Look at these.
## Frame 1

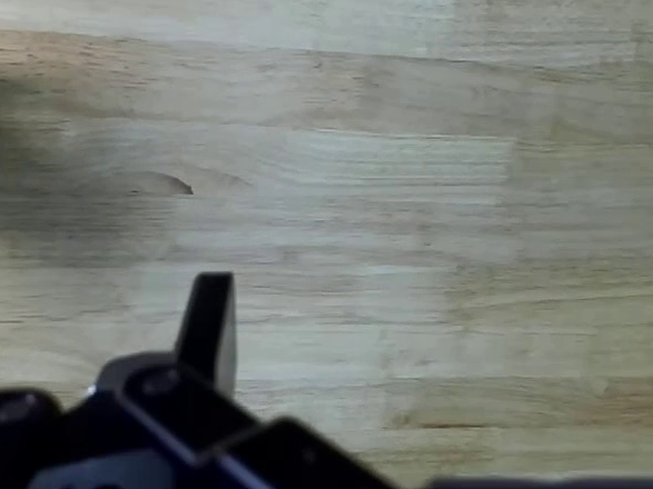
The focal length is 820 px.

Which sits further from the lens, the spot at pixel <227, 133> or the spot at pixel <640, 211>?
the spot at pixel <640, 211>
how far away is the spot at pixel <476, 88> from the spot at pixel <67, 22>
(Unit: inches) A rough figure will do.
10 inches
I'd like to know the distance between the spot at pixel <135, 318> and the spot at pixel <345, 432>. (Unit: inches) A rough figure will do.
8 inches
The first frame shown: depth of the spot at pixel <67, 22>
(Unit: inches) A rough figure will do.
19 inches
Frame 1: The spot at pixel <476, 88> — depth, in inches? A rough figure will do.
21 inches
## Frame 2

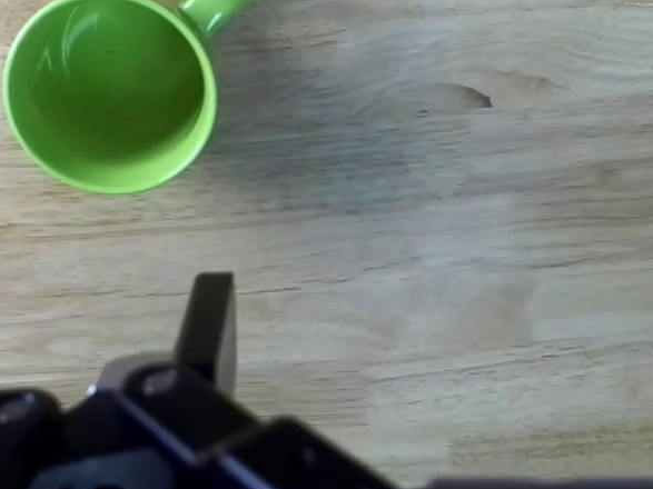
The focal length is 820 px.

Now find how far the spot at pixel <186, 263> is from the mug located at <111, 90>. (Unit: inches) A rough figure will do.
4 inches
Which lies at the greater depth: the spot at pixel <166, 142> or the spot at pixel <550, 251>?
the spot at pixel <550, 251>
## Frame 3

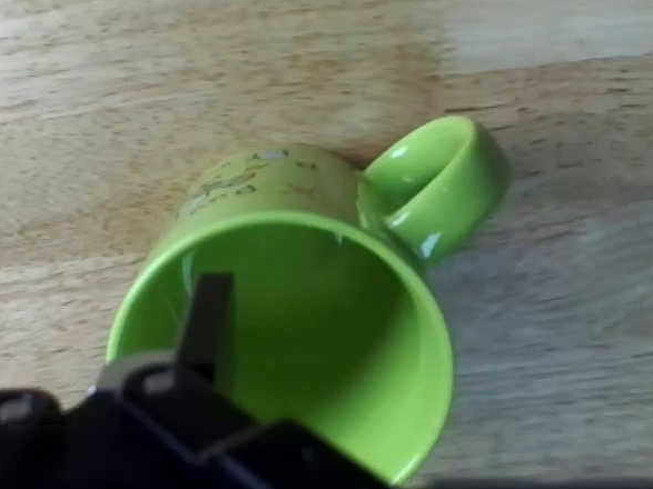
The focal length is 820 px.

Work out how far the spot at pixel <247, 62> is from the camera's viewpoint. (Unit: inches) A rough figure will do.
11 inches
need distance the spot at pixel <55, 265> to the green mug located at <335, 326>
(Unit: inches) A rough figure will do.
4 inches
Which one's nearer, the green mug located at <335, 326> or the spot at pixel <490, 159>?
the spot at pixel <490, 159>
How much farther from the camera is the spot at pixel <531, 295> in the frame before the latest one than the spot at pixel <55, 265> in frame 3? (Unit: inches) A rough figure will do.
8 inches
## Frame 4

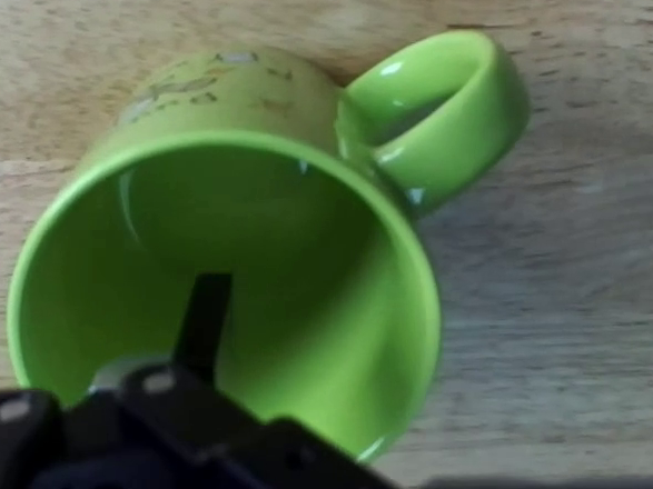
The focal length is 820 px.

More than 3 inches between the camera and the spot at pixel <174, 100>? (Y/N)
Y
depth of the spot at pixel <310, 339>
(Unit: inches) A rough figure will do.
9 inches
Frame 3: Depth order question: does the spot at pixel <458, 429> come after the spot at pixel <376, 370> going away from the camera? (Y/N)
Y
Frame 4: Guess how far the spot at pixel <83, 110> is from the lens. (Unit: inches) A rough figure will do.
9 inches
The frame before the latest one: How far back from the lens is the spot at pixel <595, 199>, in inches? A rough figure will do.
11 inches
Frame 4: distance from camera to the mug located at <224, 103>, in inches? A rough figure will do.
6 inches
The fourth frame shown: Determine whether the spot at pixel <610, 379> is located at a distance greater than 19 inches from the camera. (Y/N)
N
